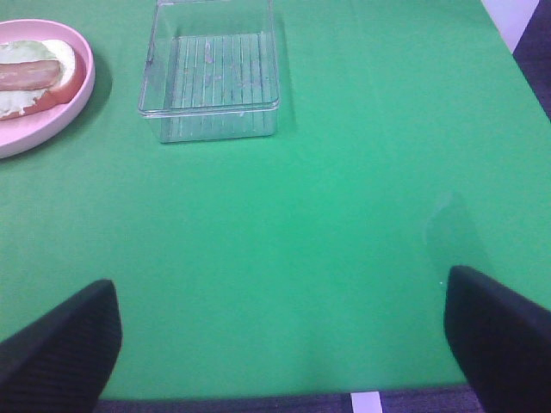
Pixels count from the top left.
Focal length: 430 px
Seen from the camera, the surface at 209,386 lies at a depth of 308 mm.
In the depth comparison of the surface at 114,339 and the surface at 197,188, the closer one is the surface at 114,339.
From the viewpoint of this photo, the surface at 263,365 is 315 mm away.
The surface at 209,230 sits 378 mm from the camera.
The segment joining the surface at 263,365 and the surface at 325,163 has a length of 194 mm.
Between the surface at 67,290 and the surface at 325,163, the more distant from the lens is the surface at 325,163.
